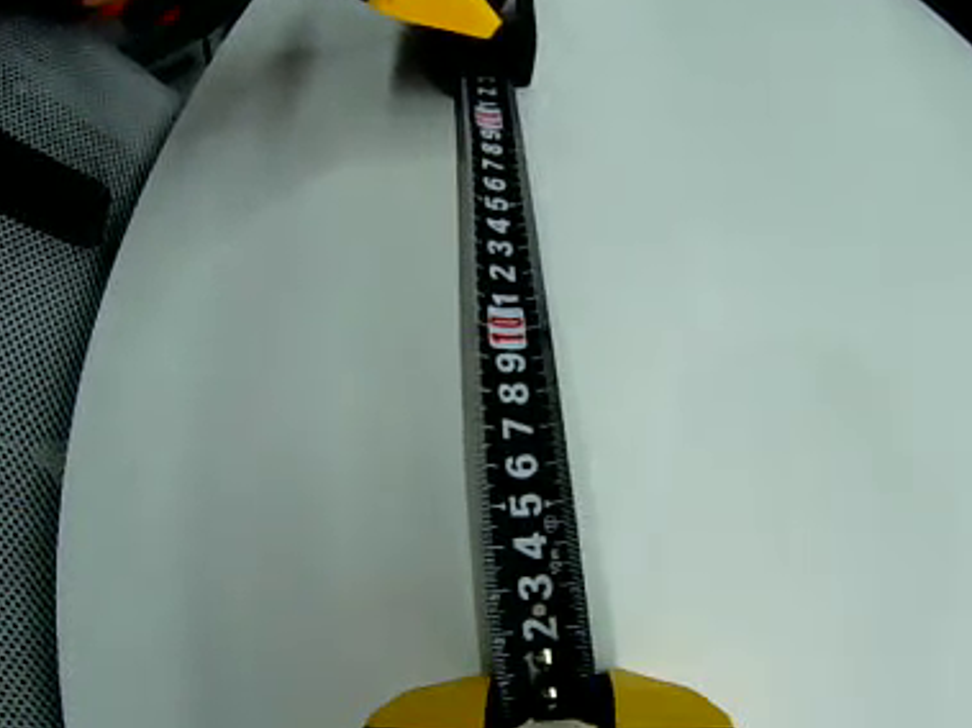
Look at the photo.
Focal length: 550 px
(1) Let's figure out how wide the black tape measure is. Measure in inches.
Solution: 0.8in
